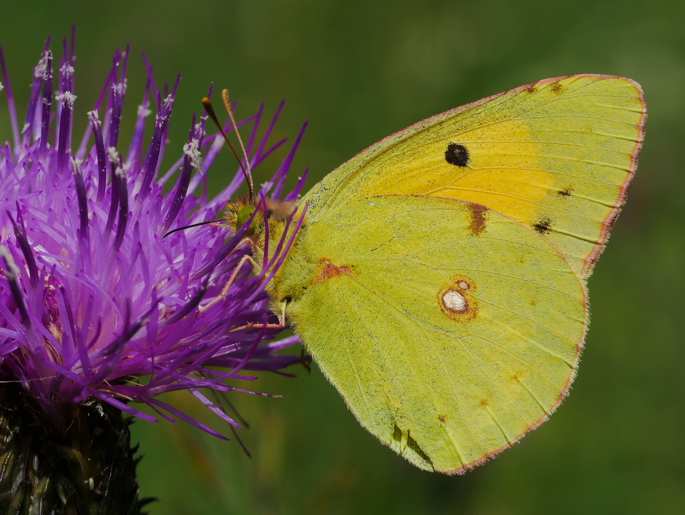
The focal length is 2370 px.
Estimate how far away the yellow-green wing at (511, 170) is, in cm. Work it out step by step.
Opposite edges: (313, 187), (604, 247)
True size ≈ 2.1 cm
Apparent size = √((604 - 313)² + (247 - 187)²) = 297 px
Depth = focal length · true size / apparent size = 2370 · 2.1 / 297 = 16.8 cm
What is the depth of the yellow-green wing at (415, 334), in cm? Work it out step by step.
Opposite edges: (286, 315), (586, 315)
True size ≈ 2.1 cm
Apparent size = 586 - 286 = 300 px
Depth = focal length · true size / apparent size = 2370 · 2.1 / 300 = 16.6 cm
